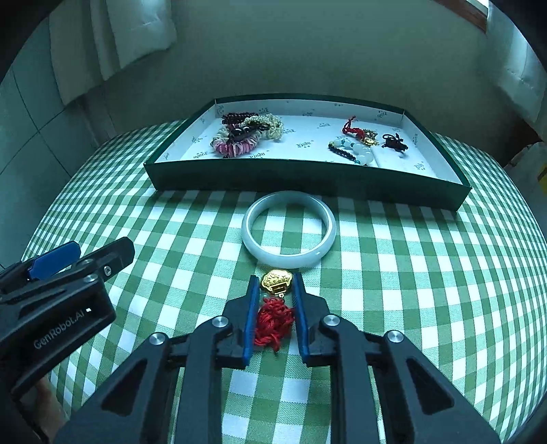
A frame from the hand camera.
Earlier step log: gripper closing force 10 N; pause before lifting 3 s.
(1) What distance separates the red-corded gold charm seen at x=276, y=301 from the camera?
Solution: Its depth is about 114 mm.
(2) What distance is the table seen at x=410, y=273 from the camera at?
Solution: Somewhere near 127 mm.
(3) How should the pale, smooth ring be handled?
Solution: Gently, without dropping or squeezing it.
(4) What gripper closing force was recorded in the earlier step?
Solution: 10 N
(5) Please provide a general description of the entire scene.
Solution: A black gripper with blue-tipped fingers reaches over a table covered with a green and white checkered cloth. A gold item with red cord lies at its fingertips, with a pale, smooth ring just beyond it. Further back, a shallow box with a dark rim and a white interior holds hair ties and other small accessories.
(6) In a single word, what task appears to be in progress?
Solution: Tidying
